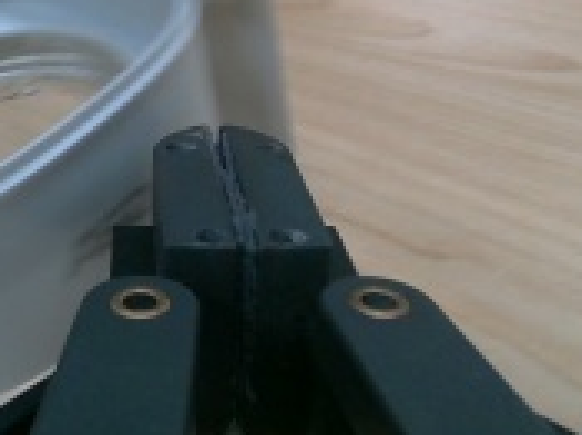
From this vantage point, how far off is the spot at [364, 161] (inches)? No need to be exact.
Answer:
About 9in from the camera.
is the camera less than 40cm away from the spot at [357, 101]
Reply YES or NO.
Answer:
YES
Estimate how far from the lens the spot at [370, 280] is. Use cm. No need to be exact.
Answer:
Somewhere near 8cm.
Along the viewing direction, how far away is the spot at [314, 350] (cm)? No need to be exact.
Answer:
Around 8cm.
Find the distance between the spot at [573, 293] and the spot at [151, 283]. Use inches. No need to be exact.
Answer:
Best guess: 6in.
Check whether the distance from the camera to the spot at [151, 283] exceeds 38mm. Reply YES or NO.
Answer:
YES
